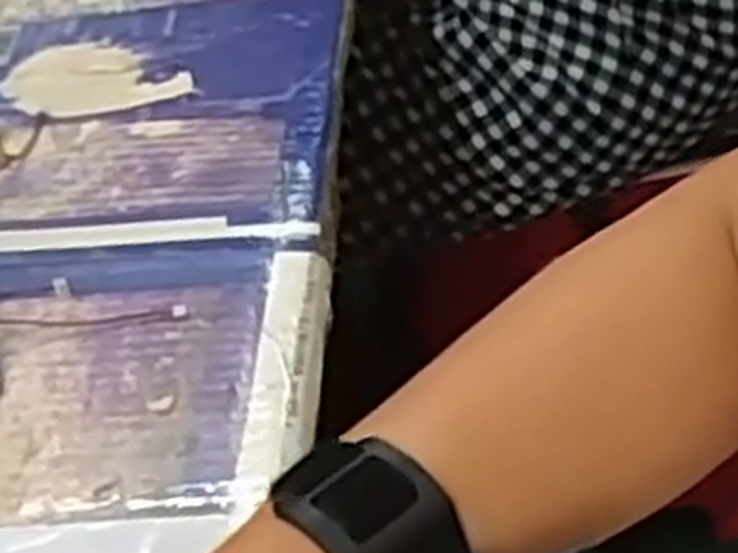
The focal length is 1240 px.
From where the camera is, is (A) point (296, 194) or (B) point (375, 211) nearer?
(A) point (296, 194)

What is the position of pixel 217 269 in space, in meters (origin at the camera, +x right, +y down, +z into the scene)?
(-0.057, -0.002, 0.481)

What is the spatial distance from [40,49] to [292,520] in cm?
37.3

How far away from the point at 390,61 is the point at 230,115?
29.6cm

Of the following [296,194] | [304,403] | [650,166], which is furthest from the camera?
[650,166]

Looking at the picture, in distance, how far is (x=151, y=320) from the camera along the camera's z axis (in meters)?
0.465

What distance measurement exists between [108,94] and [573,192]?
36.8 centimetres

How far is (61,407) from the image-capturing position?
44.5cm

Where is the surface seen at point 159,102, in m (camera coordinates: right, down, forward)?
(-0.091, -0.075, 0.567)

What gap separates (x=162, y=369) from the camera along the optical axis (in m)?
0.449

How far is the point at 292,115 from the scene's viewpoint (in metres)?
0.547

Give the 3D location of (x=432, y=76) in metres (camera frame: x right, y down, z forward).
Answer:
(0.042, -0.128, 0.814)

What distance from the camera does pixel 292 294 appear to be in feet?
1.537

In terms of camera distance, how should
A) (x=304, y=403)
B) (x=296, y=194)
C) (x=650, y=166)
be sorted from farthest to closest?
(x=650, y=166)
(x=296, y=194)
(x=304, y=403)

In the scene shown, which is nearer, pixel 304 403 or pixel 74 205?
pixel 304 403

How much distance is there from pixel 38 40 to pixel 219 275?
20.4 cm

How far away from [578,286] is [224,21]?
30.5cm

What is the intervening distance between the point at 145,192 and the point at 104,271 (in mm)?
44

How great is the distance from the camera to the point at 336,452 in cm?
32.4

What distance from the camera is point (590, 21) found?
0.792 m

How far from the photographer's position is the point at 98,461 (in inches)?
16.69

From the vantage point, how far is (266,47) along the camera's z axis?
588mm
